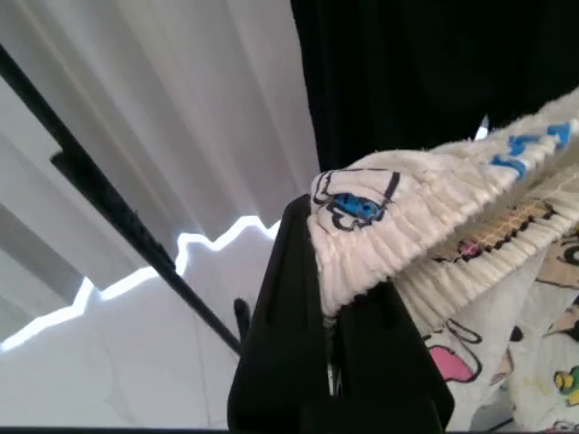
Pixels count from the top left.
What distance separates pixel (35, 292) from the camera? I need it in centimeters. I'd say 118.0cm.
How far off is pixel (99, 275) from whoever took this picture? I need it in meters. I'd estimate 1.230m.
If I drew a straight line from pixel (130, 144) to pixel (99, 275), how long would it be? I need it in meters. Straight line: 0.479m.
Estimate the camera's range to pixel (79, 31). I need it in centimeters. Maybe 79.1cm.
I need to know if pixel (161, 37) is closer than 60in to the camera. Yes
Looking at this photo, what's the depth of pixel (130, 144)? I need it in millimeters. Maybe 1003mm.
